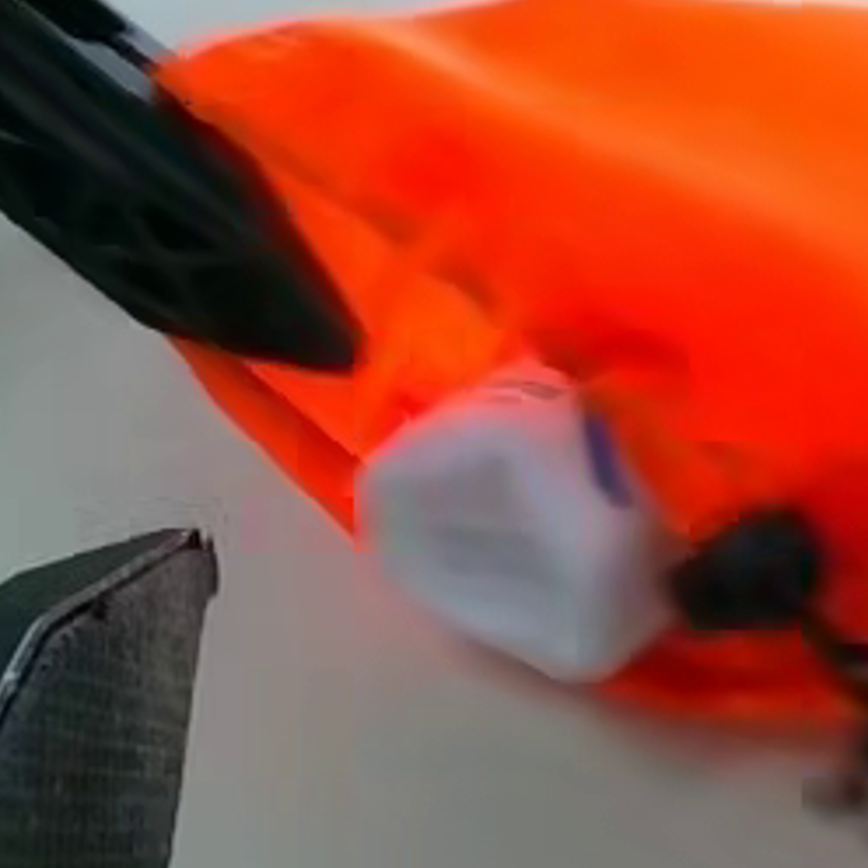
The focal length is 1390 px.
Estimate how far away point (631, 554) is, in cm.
16.4
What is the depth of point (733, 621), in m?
0.164
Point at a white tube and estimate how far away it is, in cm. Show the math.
Location: (505, 516)
Edge pixels: (433, 412), (610, 677)
Size in pixels = sqrt((610 - 433)^2 + (677 - 412)^2) = 319 px
Physical size ≈ 4.0 cm
Depth = focal length * physical size / size in pixels = 1390 * 4.0 / 319 = 17.4 cm
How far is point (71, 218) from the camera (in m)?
0.179
